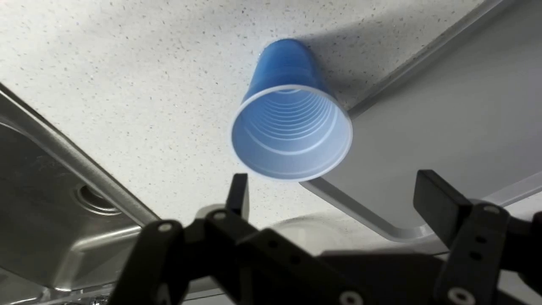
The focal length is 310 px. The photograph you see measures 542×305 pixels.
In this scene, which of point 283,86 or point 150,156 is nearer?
point 283,86

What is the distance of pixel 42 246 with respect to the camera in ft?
2.338

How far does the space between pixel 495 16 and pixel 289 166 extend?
0.229 meters

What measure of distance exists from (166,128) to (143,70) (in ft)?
0.253

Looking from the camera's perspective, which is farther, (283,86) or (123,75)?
(123,75)

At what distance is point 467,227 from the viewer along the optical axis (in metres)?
0.098

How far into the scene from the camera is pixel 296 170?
0.855 ft

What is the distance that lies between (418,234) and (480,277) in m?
0.492

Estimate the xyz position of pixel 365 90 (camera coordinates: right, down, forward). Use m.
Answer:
(0.099, -0.067, 0.333)

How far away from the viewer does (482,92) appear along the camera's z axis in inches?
13.12

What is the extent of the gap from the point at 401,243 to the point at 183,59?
1.517ft

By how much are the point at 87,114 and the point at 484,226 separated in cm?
38.9

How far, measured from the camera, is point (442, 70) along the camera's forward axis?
31.6 cm

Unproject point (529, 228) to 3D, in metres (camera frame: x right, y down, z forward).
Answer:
(0.092, 0.027, 0.111)

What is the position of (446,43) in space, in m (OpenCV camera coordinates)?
(0.165, -0.104, 0.297)

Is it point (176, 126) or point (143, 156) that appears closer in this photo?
point (176, 126)

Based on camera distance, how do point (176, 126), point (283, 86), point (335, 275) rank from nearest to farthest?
point (335, 275), point (283, 86), point (176, 126)

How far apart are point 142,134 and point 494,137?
0.426 m

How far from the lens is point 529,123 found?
1.180 ft

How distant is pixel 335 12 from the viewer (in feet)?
0.913

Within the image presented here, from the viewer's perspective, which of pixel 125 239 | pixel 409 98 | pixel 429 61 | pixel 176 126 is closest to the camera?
pixel 429 61

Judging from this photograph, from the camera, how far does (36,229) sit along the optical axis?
0.709 meters

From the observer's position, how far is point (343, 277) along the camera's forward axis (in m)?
0.076
